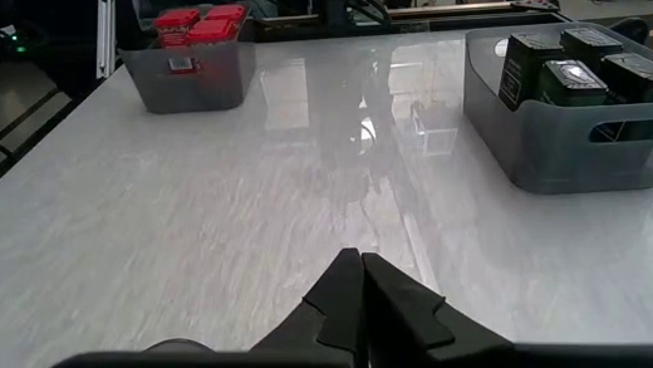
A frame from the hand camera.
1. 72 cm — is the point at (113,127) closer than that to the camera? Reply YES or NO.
YES
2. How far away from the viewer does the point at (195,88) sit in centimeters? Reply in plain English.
Seen from the camera, the point at (195,88) lies at a depth of 50.2 cm.
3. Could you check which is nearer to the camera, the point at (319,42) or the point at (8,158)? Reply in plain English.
Measured from the camera, the closer of the point at (319,42) and the point at (8,158) is the point at (8,158).
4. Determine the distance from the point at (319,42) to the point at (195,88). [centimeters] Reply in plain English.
Measured point to point, the point at (319,42) and the point at (195,88) are 32.5 cm apart.
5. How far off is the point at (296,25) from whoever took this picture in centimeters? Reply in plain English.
The photo places the point at (296,25) at a depth of 80.2 cm.
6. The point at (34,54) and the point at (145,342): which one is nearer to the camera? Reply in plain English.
Of the point at (34,54) and the point at (145,342), the shallower in depth is the point at (145,342).
